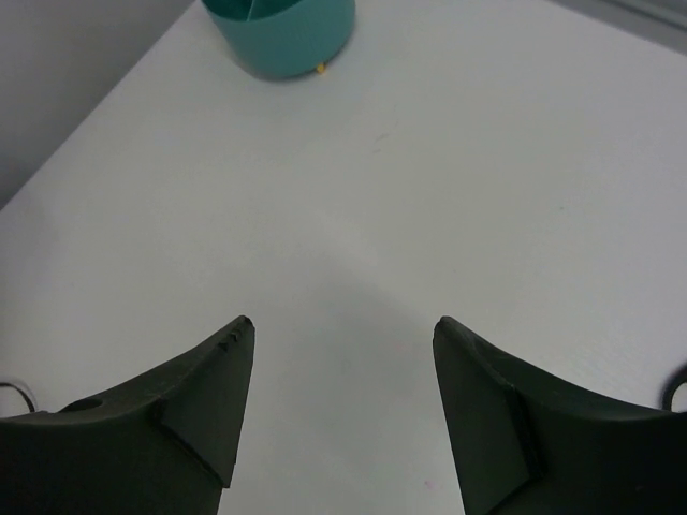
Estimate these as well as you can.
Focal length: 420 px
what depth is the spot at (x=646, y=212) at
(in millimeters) Roughly 344 mm
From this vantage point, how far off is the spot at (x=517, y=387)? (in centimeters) Roughly 8.3 cm
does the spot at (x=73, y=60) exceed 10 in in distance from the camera Yes
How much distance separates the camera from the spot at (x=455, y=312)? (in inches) Roughly 14.1 in
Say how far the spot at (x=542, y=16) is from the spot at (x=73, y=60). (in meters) Roughly 0.576 m
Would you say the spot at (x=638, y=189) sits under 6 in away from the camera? No
